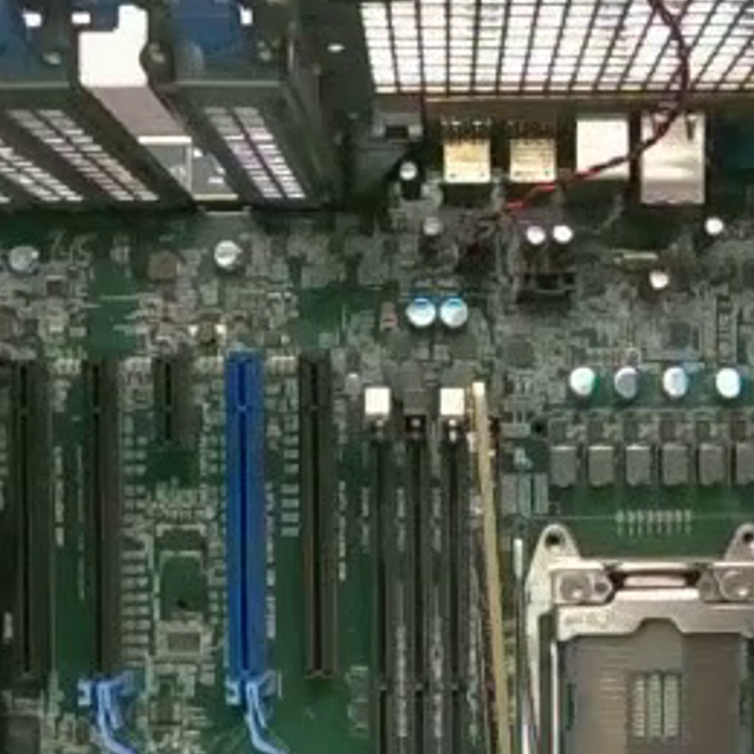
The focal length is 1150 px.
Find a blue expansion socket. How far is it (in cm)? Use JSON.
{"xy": [245, 424], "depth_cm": 32.1}
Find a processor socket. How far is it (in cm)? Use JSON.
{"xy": [656, 677], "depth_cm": 32.8}
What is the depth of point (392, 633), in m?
0.328
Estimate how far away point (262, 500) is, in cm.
32.6
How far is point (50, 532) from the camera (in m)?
0.329
